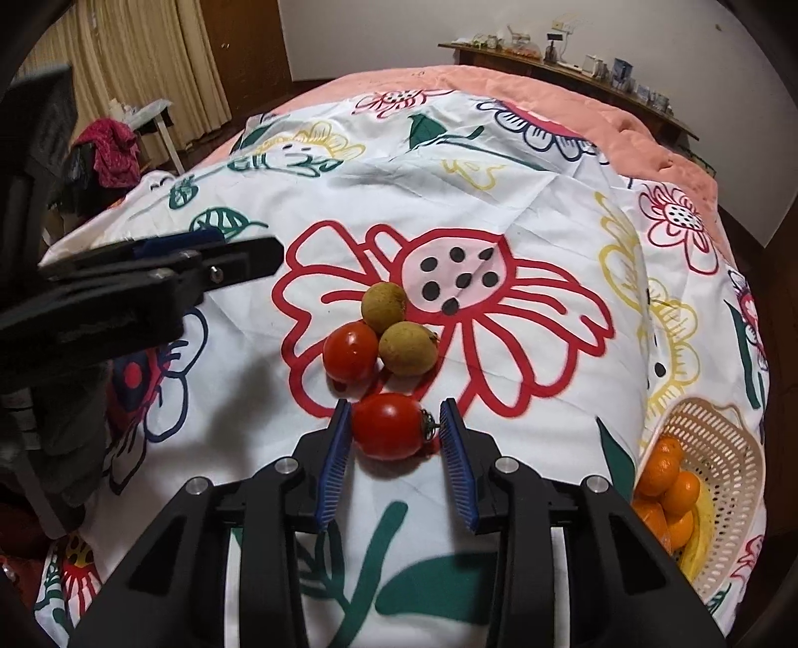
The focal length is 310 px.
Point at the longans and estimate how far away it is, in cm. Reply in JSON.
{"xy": [383, 307], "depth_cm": 15.6}
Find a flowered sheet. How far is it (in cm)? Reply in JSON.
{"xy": [499, 200], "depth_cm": 21.8}
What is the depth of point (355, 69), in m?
2.379
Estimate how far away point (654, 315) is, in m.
0.254
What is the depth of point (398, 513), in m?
0.107
